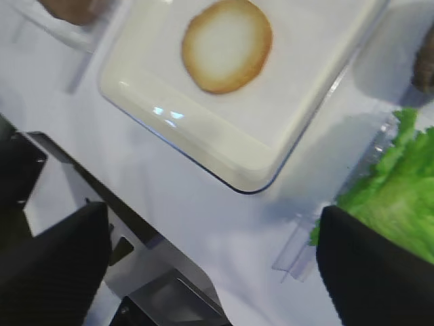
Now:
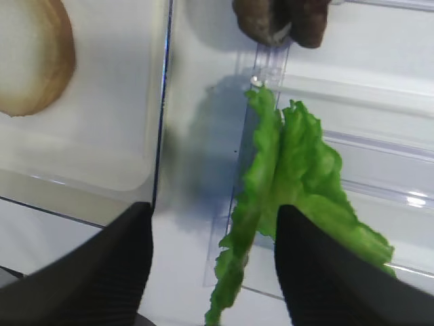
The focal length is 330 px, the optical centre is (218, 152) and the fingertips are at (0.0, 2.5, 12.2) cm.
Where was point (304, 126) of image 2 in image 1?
[427, 143]
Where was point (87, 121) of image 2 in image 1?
[247, 111]
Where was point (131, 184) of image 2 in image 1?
[254, 165]
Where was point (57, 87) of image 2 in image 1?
[242, 82]
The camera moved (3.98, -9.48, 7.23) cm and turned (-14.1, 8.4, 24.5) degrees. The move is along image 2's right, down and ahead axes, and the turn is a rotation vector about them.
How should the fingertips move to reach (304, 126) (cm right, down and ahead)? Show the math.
In image 1: (427, 143)
Lens distortion: small
With the camera's turn undone = (427, 143) rotated by (14.1, -8.4, -24.5) degrees = (338, -11)
Disparity in y = -11 − 126 = -137 px
Pixels from centre = -11 − 152 = -163 px
Depth = (focal length × move down − pixels from centre × move ahead) ÷ disparity = (330 × (-9.48) − (-163) × 7.23) ÷ (-137) = (-3128.4 − (-1178.49)) ÷ (-137) = -1949.91 ÷ (-137) = 14.2 cm
Right of the camera = (x − centre x) × depth ÷ focal length = (304 − 218) × 14.2 ÷ 330 = 3.7 cm
Down from the camera = (y − centre y) × depth ÷ focal length = (126 − 152) × 14.2 ÷ 330 = -1.1 cm
From the fingertips = (right, down, depth) − fingertips = (3.7, -1.1, 14.2) − (0.0, 2.5, 12.2) = (3.7, -3.6, 2.0) cm
Between the fingers? no
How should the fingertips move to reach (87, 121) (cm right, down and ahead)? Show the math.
In image 1: (247, 111)
Lens distortion: small
With the camera's turn undone = (247, 111) rotated by (14.1, -8.4, -24.5) degrees = (161, 28)
Disparity in y = 28 − 121 = -93 px
Pixels from centre = 28 − 152 = -124 px
Depth = (focal length × move down − pixels from centre × move ahead) ÷ disparity = (330 × (-9.48) − (-124) × 7.23) ÷ (-93) = (-3128.4 − (-896.52)) ÷ (-93) = -2231.88 ÷ (-93) = 24.0 cm
Right of the camera = (x − centre x) × depth ÷ focal length = (87 − 218) × 24.0 ÷ 330 = -9.5 cm
Down from the camera = (y − centre y) × depth ÷ focal length = (121 − 152) × 24.0 ÷ 330 = -2.3 cm
From the fingertips = (right, down, depth) − fingertips = (-9.5, -2.3, 24.0) − (0.0, 2.5, 12.2) = (-9.5, -4.8, 11.8) cm
Between the fingers? no
